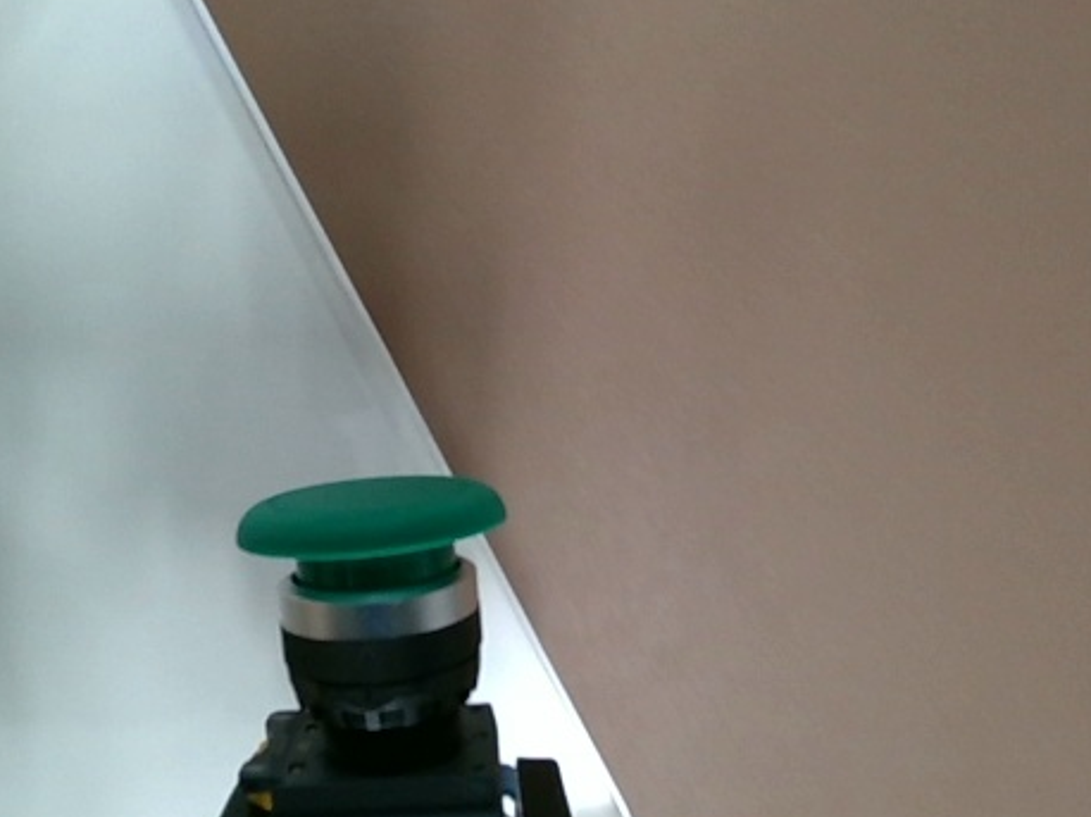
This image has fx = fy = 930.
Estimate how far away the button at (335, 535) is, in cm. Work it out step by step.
Physical size ≈ 3.7 cm
Edge pixels: (239, 541), (491, 527)
Size in the image = √((491 − 239)² + (541 − 527)²) = 252 px
Depth = focal length × physical size / size in the image = 930 × 3.7 / 252 = 13.7 cm
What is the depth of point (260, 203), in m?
0.220
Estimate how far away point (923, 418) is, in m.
0.292
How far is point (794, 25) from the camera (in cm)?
27.9
